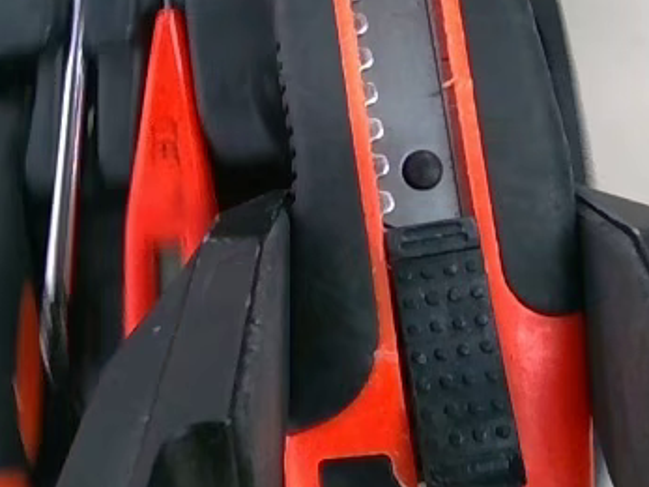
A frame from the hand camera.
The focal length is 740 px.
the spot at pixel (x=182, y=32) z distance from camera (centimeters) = 14.8
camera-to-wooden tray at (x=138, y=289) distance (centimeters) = not in this picture
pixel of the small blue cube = not visible
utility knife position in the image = (x=406, y=102)
